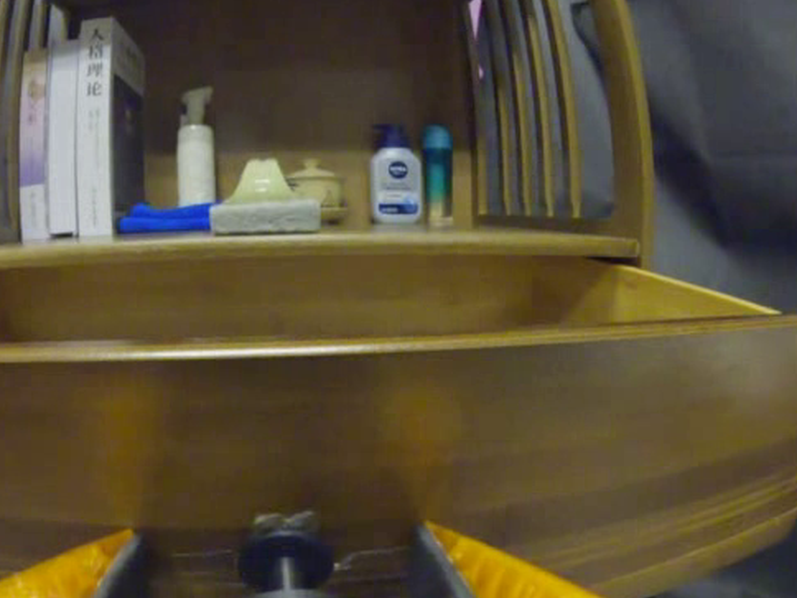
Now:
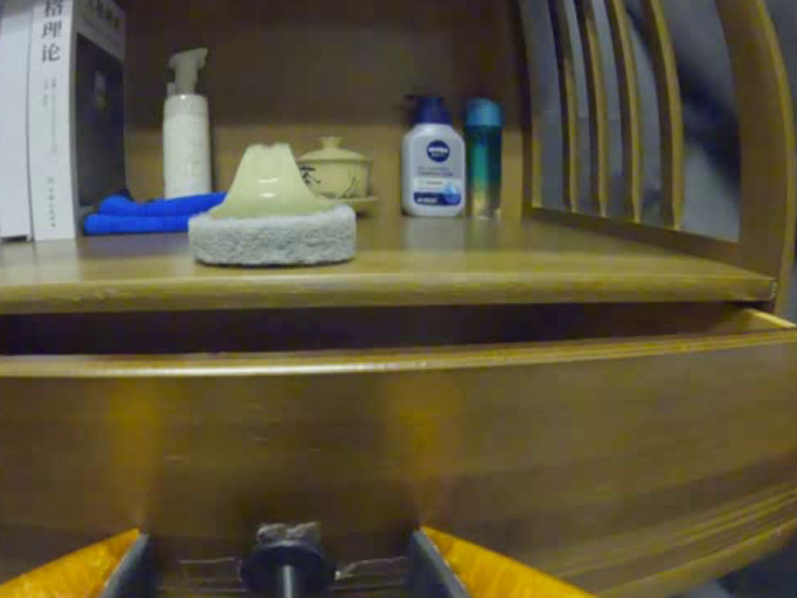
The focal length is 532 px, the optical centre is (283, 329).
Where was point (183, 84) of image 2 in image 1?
[193, 116]
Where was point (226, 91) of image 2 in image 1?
[228, 124]
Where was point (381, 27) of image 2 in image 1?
[353, 68]
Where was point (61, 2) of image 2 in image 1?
[102, 47]
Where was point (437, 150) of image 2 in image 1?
[397, 169]
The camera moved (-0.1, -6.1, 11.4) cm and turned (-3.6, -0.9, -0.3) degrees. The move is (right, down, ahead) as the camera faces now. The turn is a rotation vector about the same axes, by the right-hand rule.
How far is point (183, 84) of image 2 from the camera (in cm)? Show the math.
In image 1: (193, 116)
Lens distortion: too large to triangulate
Depth by eye ≈ 45.8 cm
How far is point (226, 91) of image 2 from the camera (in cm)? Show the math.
In image 1: (228, 124)
Lens distortion: too large to triangulate
Depth by eye ≈ 48.6 cm
